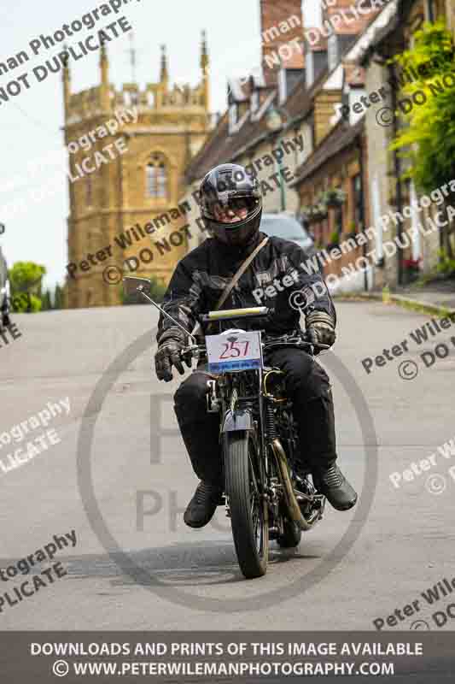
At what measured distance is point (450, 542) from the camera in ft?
24.1

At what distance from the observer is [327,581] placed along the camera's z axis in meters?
6.45

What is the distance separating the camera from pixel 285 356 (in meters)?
6.73

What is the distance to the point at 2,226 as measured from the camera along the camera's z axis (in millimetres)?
28047

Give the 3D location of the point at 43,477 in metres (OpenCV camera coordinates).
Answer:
(-1.36, 1.00, 10.52)

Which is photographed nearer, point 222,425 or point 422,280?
point 222,425

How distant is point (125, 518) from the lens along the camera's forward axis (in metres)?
8.64

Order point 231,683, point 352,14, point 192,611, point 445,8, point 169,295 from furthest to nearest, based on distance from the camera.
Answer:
point 352,14, point 445,8, point 169,295, point 192,611, point 231,683

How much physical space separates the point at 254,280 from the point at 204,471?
3.13 ft

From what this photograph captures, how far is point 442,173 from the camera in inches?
1102

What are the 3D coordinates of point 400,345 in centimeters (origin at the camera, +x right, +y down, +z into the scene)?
(234, 5, 1925)

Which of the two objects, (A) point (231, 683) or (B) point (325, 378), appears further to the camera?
(B) point (325, 378)

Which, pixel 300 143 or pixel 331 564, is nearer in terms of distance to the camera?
pixel 331 564

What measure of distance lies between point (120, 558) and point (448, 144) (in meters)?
20.5

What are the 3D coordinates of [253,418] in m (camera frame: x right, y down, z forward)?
(0.12, 0.35, 6.57)

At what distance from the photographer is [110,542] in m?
7.87

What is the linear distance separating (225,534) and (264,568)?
150 centimetres

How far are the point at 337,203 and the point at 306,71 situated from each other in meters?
14.3

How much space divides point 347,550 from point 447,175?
848 inches

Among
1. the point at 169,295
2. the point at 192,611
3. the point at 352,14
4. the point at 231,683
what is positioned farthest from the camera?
the point at 352,14

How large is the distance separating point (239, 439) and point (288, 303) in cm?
92

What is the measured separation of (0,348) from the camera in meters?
23.2

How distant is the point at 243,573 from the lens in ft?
21.4
